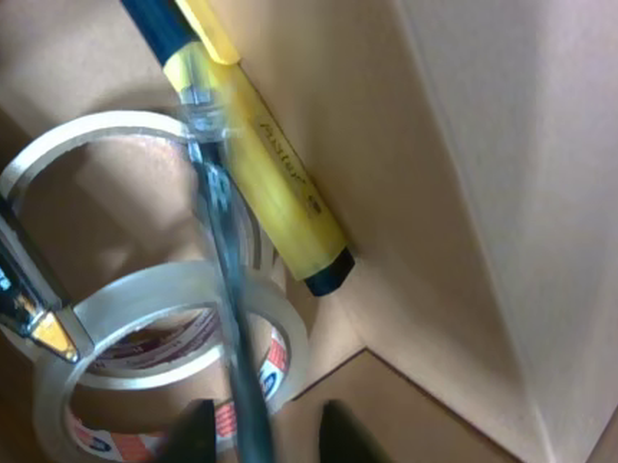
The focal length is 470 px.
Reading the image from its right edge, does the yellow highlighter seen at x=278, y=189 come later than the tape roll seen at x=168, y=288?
No
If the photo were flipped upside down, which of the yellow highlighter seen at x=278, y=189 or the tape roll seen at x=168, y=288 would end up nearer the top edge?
The tape roll
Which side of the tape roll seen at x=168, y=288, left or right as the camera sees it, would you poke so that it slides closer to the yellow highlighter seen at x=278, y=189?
Left
